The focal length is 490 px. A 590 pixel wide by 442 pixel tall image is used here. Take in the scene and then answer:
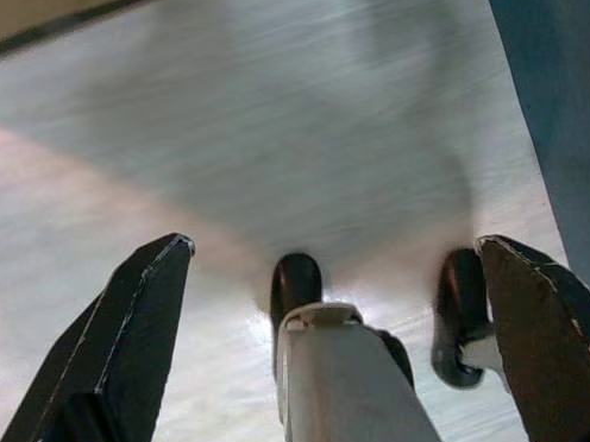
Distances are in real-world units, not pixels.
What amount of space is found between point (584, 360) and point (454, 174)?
593 mm

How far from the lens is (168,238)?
0.10 m

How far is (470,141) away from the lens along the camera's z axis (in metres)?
0.64

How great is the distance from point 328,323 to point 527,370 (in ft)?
0.84

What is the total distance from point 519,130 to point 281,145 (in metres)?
0.32

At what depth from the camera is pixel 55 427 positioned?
2.56 inches

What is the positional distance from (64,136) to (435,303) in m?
0.53

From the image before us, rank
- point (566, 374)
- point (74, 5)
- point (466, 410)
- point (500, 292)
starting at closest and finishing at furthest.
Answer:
point (566, 374) → point (500, 292) → point (74, 5) → point (466, 410)

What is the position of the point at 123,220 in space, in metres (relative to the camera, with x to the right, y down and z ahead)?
(-0.217, -0.001, 0.614)

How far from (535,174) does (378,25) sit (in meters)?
0.29

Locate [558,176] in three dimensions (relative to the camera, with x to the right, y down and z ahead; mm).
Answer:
(359, -61, 645)

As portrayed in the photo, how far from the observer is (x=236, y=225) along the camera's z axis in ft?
2.04

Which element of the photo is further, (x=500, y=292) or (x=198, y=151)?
(x=198, y=151)

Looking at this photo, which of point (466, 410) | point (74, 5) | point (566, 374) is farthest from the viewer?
point (466, 410)

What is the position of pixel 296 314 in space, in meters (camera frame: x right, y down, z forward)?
(0.001, 0.070, 0.370)

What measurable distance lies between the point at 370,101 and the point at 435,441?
502 millimetres

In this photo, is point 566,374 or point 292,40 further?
point 292,40

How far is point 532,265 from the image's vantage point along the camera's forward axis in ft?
0.30

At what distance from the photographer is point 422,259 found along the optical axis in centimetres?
63.2

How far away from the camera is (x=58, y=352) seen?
74mm

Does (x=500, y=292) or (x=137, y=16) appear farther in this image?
(x=137, y=16)

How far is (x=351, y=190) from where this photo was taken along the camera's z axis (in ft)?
2.06

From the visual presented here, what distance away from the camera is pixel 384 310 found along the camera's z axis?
63.0 cm
